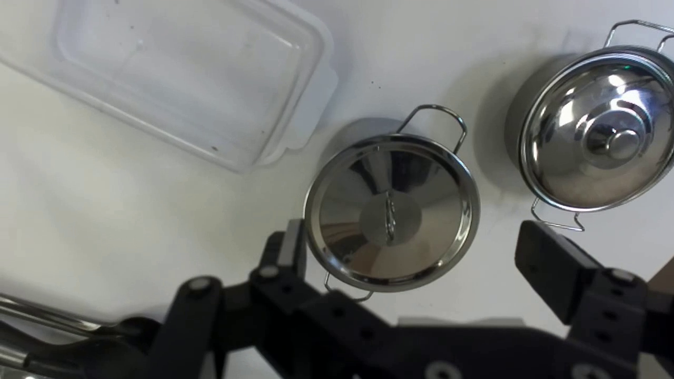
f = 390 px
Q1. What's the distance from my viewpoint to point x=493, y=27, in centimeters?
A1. 25.0 cm

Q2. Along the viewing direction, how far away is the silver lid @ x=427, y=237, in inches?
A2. 8.4 in

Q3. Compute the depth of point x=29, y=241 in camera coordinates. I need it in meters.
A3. 0.308 m

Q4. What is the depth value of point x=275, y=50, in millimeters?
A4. 254 mm

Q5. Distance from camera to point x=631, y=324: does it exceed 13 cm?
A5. no

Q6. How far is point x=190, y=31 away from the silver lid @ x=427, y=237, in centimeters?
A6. 19.9 cm

